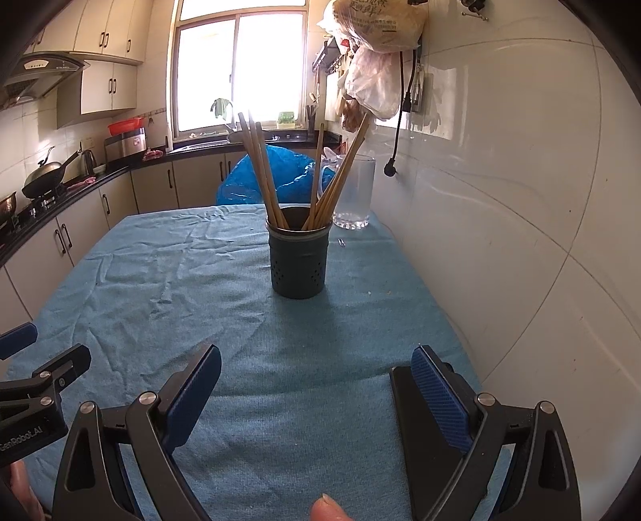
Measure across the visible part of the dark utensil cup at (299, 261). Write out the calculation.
Actual span ~ 12.5 cm
Opposite edges: (299, 206), (299, 299)
Span in pixels = 299 - 206 = 93 px
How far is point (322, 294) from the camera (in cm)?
33.5
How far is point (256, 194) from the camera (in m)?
0.811
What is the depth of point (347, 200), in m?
0.486
